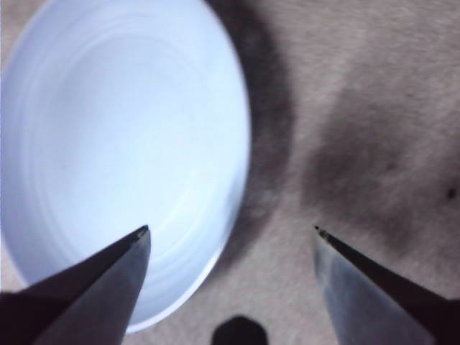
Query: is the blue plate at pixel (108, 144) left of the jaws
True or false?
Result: true
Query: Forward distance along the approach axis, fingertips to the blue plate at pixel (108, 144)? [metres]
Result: about 0.09 metres
